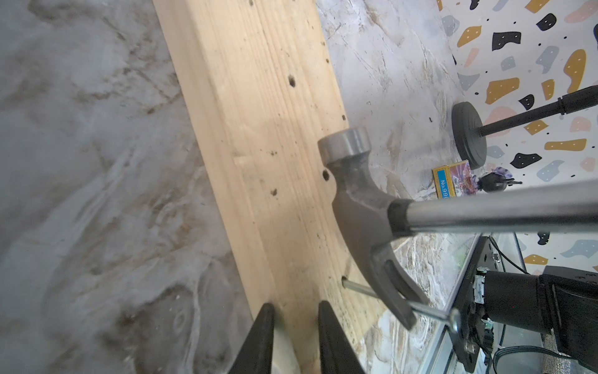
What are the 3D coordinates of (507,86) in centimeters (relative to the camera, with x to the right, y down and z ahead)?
(43.4, -20.5, 42.8)

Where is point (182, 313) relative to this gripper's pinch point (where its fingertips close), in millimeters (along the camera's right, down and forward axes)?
(-53, 2, 4)

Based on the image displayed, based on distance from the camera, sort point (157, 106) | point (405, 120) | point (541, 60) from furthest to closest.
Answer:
point (541, 60)
point (405, 120)
point (157, 106)

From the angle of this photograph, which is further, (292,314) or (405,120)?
(405,120)

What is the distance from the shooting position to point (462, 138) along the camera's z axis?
34.5cm

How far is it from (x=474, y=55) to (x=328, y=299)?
1.948 ft

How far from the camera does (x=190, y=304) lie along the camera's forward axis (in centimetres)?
10.1

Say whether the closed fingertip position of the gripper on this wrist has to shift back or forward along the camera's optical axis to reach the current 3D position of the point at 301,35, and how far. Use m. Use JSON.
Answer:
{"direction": "forward", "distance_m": 0.027}

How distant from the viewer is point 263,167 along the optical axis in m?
0.09

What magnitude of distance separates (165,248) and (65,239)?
0.111 ft

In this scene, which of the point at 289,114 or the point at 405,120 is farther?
the point at 405,120

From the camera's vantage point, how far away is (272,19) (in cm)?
11.0

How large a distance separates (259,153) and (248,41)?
0.167ft

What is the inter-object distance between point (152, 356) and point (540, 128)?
0.67 metres

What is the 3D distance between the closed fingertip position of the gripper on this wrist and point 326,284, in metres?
0.02

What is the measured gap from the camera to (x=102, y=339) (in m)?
0.08

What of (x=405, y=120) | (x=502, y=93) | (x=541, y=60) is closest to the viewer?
(x=405, y=120)

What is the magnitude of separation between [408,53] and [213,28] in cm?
30.3

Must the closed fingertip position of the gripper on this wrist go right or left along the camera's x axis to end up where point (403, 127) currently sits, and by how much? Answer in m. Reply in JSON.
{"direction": "right", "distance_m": 0.130}

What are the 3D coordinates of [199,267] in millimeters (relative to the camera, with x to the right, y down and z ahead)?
(-48, 34, 106)

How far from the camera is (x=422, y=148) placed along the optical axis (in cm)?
27.5

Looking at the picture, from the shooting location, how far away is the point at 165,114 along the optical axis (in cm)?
10.6

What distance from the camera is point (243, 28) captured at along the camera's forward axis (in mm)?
98

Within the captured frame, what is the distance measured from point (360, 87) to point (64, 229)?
232mm

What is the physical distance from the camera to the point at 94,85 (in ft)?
0.30

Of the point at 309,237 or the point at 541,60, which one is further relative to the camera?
the point at 541,60

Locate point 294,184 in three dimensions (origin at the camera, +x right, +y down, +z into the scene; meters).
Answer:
(0.000, -0.004, 0.100)
